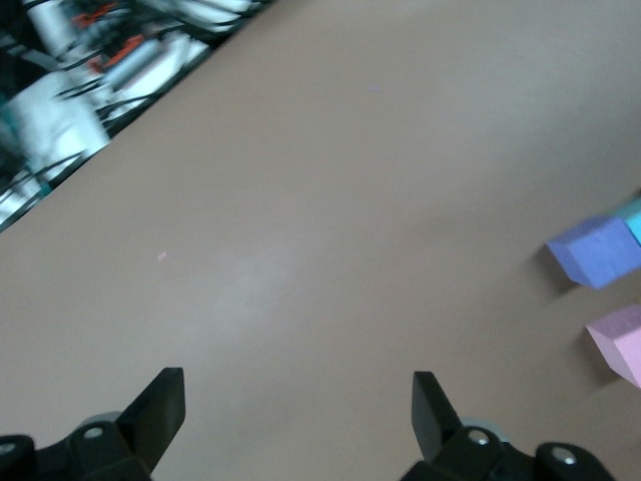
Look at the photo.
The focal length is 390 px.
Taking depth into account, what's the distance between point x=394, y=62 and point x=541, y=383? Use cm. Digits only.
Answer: 45.9
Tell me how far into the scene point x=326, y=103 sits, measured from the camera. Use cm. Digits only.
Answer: 51.8
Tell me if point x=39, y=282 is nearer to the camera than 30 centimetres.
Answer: no
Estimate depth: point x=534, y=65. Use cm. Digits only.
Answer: 47.4
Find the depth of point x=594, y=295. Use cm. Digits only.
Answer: 48.5
